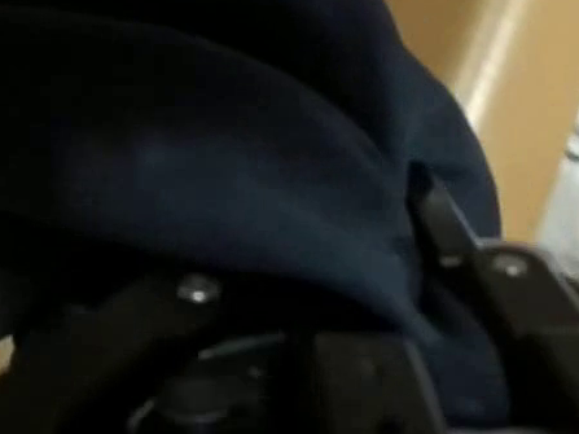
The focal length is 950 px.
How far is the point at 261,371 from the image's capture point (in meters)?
0.118

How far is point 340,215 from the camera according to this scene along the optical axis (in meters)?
0.127

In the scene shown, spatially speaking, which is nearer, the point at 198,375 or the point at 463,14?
the point at 198,375

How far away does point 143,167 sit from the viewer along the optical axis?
12.0 centimetres

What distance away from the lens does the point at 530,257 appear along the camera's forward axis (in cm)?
13.7

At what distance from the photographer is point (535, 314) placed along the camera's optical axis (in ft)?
0.397

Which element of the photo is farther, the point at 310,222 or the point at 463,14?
the point at 463,14

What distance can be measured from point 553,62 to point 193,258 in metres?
0.655

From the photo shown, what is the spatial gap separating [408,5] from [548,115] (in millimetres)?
140

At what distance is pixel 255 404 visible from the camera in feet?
0.375

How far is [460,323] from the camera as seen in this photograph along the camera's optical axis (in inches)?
5.14

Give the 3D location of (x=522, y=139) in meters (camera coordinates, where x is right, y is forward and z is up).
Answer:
(0.172, 0.725, 0.059)

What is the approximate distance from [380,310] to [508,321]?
0.016 meters

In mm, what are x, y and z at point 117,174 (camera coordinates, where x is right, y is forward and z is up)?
(-22, 119, 5)

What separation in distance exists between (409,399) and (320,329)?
0.022m

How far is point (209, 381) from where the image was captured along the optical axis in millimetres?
119

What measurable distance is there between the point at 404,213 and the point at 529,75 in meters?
0.607

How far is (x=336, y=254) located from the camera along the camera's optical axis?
0.124 meters

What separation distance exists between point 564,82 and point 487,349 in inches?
25.80

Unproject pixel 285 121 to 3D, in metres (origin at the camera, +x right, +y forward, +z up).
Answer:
(-0.001, 0.127, 0.013)
